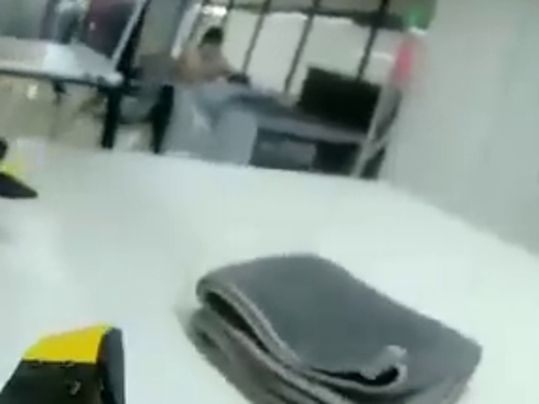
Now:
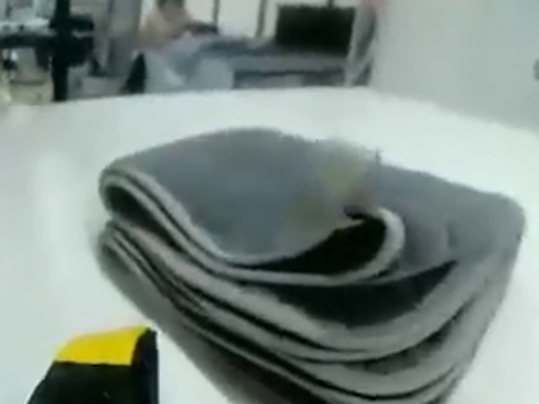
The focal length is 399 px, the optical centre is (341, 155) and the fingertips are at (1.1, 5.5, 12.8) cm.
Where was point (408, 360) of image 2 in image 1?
out of view
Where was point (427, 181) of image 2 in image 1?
[425, 325]
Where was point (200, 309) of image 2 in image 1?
[278, 387]
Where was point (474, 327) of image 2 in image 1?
out of view
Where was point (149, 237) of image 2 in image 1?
[240, 334]
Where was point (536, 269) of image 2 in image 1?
[485, 381]
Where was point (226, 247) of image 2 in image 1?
[300, 354]
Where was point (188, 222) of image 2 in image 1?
[273, 333]
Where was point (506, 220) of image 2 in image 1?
[470, 353]
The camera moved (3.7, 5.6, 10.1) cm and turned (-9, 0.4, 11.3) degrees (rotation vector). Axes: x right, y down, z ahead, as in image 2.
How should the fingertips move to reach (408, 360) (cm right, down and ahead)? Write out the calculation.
Same point in image 1: out of view, so can't triangulate
Depth by eye ≈ 11.8 cm
Right of the camera ≈ 2.2 cm
Down from the camera ≈ 6.8 cm
Offset = (right, down, depth) - fingertips = (2.2, 6.8, 11.8) - (1.1, 5.5, 12.8) = (1.1, 1.3, -1.0) cm
Between the fingers? maybe
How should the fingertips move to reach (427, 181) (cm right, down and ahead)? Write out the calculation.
Same point in image 1: (425, 325)
Lens distortion: too large to triangulate
Depth by eye ≈ 19.3 cm
Right of the camera = (x - centre x) * depth / focal length = (427 - 341) * 19.3 / 399 = 4.2 cm
Down from the camera = (y - centre y) * depth / focal length = (181 - 155) * 19.3 / 399 = 1.3 cm
Offset = (right, down, depth) - fingertips = (4.2, 1.3, 19.3) - (1.1, 5.5, 12.8) = (3.1, -4.2, 6.5) cm
Between the fingers? no
